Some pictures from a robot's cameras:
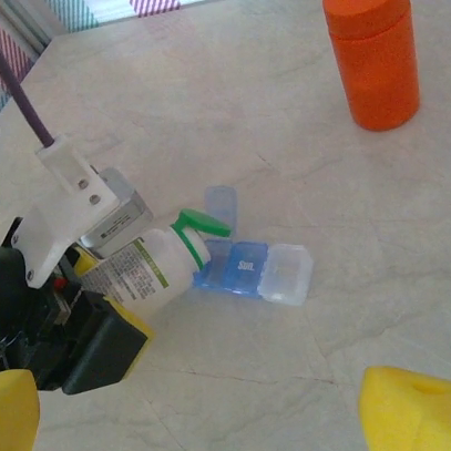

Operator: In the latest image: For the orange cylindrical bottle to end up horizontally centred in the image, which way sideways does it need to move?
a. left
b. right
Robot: a
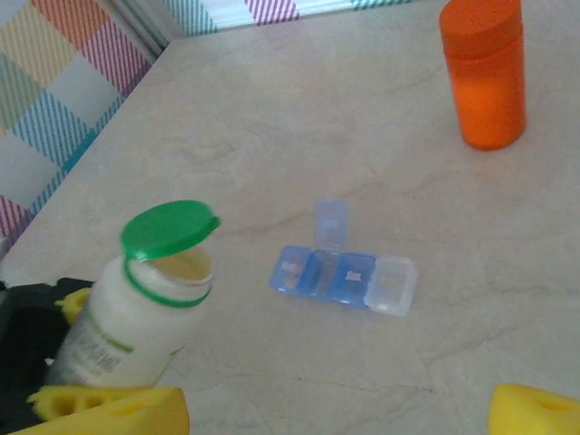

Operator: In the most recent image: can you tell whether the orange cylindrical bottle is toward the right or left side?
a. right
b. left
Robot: a
